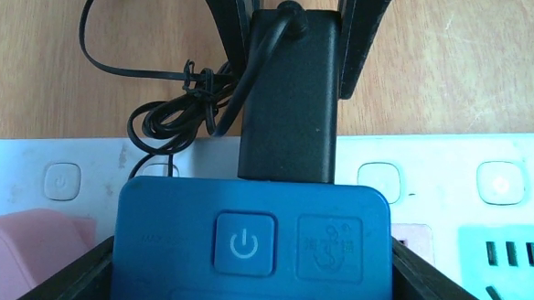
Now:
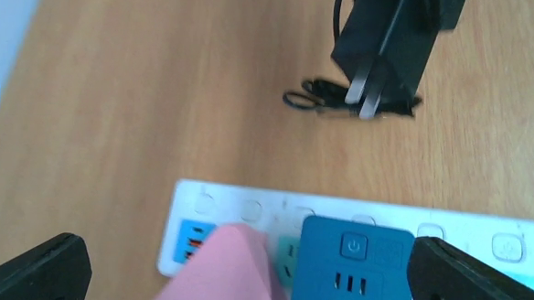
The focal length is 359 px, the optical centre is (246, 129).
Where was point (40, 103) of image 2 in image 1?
out of view
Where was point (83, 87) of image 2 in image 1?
out of view
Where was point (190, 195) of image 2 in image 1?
out of view
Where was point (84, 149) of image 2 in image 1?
out of view
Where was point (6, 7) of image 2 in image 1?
out of view
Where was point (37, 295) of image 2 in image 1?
on the gripper
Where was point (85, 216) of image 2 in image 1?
out of view
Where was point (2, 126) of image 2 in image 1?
out of view
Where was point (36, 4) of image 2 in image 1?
out of view
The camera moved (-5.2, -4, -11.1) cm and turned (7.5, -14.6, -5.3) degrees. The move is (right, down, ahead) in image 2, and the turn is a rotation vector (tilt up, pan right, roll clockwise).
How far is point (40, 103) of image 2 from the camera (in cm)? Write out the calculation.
Match in image 1: out of view, so can't triangulate
Depth by eye ≈ 45.2 cm
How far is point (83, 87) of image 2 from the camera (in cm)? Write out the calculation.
Match in image 1: out of view, so can't triangulate
Depth by eye ≈ 43.5 cm
